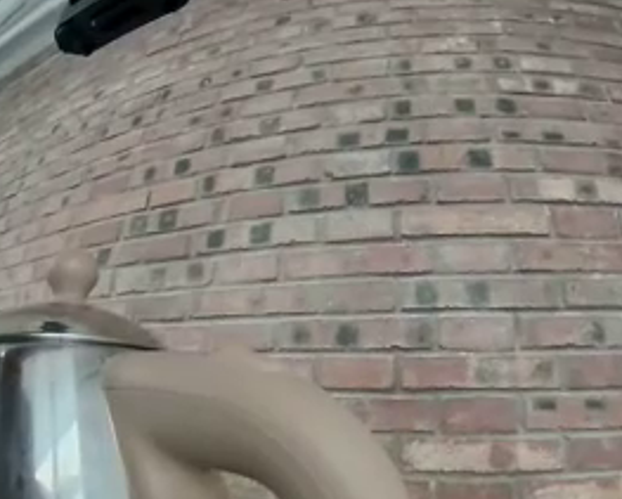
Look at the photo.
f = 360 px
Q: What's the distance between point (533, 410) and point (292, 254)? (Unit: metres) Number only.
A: 0.434
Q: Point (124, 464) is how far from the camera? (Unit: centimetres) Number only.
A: 8.9
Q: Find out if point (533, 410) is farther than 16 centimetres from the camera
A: yes
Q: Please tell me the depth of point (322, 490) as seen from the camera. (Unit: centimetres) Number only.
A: 7.5
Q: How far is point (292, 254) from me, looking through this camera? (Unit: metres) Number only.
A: 0.589
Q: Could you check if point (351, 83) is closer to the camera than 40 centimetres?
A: no
